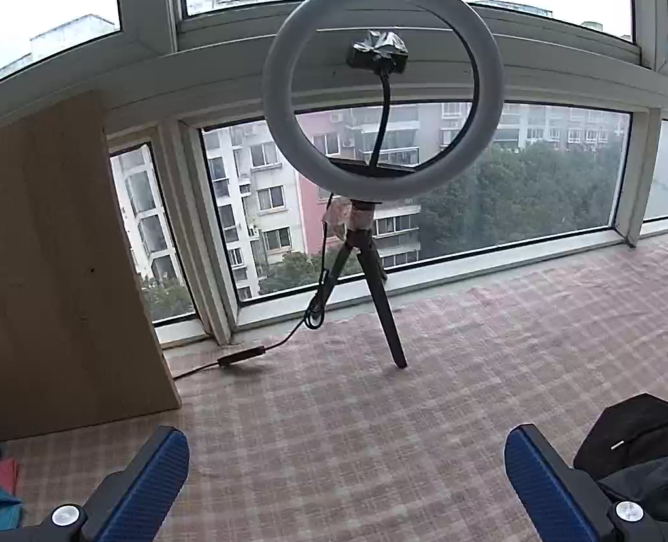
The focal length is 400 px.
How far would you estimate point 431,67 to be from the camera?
17.65 inches

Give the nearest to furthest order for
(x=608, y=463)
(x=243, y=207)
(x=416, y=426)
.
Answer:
(x=608, y=463), (x=416, y=426), (x=243, y=207)

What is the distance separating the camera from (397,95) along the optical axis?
477mm

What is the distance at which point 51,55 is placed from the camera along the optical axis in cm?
34.4

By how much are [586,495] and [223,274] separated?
0.55 m

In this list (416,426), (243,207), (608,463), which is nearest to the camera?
(608,463)

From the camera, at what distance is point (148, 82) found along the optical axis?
1.249 feet

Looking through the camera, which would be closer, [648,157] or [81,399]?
[81,399]

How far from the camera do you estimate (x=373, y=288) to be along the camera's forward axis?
1.672ft

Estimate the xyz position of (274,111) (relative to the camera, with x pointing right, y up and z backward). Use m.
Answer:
(-0.058, 0.156, -0.365)

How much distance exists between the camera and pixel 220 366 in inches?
21.14

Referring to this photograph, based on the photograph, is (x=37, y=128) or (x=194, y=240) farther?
(x=194, y=240)

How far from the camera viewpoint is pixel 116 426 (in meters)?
0.45

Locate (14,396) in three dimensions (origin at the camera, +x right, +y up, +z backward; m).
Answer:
(-0.454, -0.161, -0.412)

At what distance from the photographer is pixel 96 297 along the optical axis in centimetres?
41.4

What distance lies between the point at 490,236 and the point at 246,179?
47.0 cm

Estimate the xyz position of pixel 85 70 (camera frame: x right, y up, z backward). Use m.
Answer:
(-0.285, 0.238, -0.356)

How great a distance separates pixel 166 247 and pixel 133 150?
157 millimetres

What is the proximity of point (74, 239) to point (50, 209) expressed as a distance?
4.6cm

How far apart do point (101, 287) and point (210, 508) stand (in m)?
0.28

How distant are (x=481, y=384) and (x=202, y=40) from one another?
21.57 inches

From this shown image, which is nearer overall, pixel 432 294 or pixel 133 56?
pixel 133 56

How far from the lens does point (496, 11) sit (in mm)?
473
